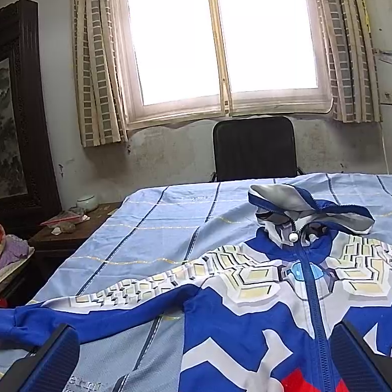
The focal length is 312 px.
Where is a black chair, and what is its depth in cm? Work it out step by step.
Pixel: (253, 149)
Edges: (213, 150), (295, 145)
Size in the image = √((295 - 213)² + (150 - 145)²) = 82 px
Physical size ≈ 44.2 cm
Depth = focal length · physical size / size in the image = 312 · 44.2 / 82 = 168.2 cm
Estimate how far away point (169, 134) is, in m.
1.658
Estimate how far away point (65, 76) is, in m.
1.540
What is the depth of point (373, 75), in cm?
124.5
